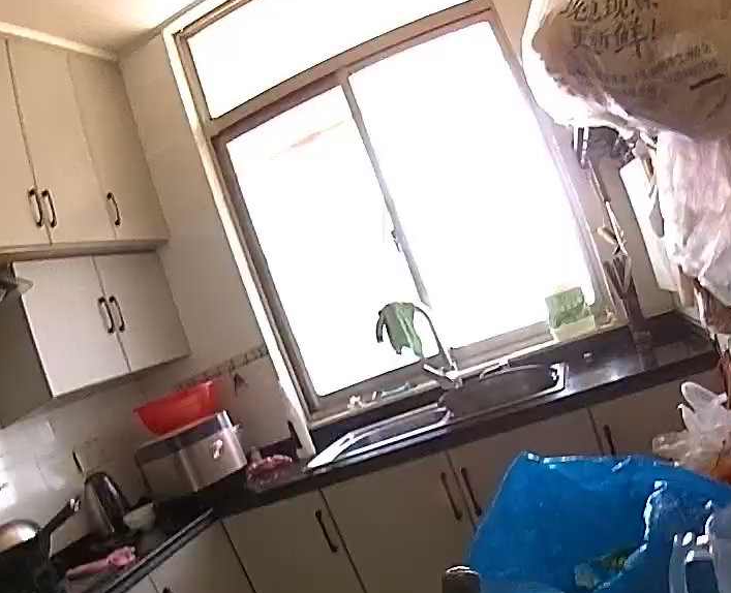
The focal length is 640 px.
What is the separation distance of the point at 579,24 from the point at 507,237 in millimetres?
1627

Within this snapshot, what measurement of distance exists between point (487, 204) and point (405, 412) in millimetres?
756

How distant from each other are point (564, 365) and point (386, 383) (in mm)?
700

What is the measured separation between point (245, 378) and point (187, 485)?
64.2cm

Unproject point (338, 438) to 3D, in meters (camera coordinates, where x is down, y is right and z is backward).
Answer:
(0.467, -0.092, -2.068)

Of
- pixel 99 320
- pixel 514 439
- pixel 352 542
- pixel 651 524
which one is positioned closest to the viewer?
pixel 651 524

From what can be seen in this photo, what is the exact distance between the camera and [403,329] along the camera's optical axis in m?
1.926

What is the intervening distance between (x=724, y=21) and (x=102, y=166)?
212.4 cm

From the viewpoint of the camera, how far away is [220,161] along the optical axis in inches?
95.78

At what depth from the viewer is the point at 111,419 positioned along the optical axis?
224.3cm

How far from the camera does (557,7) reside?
51.9cm

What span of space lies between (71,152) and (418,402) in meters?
1.492

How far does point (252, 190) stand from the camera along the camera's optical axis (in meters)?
2.422

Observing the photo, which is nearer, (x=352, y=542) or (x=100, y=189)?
(x=352, y=542)

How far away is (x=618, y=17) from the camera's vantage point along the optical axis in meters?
0.474

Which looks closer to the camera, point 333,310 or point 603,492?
point 603,492

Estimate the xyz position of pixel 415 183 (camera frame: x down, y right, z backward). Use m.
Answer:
(-0.399, 0.163, -2.200)

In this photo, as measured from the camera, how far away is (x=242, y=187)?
2.434 m

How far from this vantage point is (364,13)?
2.237 m

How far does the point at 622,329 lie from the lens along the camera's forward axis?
6.185 feet

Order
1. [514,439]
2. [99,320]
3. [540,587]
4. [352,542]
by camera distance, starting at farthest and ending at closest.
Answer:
1. [99,320]
2. [352,542]
3. [514,439]
4. [540,587]

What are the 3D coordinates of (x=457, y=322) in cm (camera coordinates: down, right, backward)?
(8.9, 31.6, -218.1)

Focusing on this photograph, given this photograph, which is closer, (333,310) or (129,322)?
(129,322)
